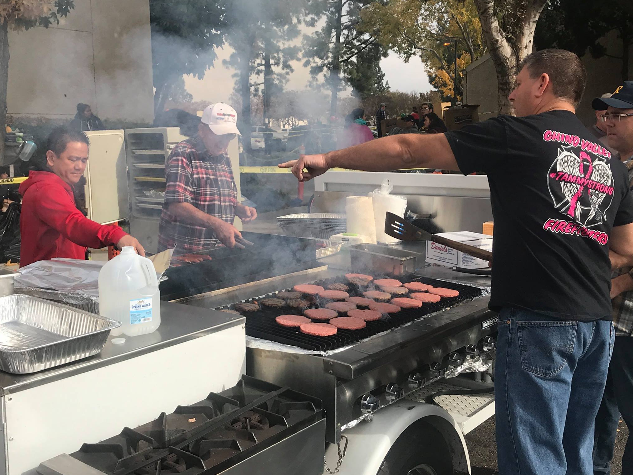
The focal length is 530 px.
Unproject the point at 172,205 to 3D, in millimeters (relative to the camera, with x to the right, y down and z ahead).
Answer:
(-1097, -246, 4011)

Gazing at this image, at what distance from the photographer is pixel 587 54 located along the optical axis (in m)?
18.6

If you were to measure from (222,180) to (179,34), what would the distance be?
4.12 feet

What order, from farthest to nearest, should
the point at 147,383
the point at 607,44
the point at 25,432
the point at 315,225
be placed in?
1. the point at 607,44
2. the point at 315,225
3. the point at 147,383
4. the point at 25,432

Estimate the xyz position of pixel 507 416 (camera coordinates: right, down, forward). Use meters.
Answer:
(0.70, 0.66, 1.95)

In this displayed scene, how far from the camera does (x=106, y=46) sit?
599 centimetres

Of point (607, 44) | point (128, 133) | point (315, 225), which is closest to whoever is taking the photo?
point (315, 225)

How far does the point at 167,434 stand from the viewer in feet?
4.78

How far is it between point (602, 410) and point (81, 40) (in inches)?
318

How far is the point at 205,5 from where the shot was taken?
407cm

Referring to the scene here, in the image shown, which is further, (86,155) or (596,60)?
(596,60)

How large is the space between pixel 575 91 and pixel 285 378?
5.14ft

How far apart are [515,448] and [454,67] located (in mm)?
26622

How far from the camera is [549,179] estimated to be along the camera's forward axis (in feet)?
6.18

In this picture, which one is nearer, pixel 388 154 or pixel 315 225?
pixel 388 154

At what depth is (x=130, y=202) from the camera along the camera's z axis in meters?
8.70

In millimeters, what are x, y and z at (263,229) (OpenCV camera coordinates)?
(-955, -140, 9476)

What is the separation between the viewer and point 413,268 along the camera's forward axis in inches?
120

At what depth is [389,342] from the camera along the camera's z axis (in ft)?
6.34

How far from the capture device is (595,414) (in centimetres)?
216

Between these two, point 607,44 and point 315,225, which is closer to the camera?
point 315,225

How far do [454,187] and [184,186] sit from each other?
210 centimetres

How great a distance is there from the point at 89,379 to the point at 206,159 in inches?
113
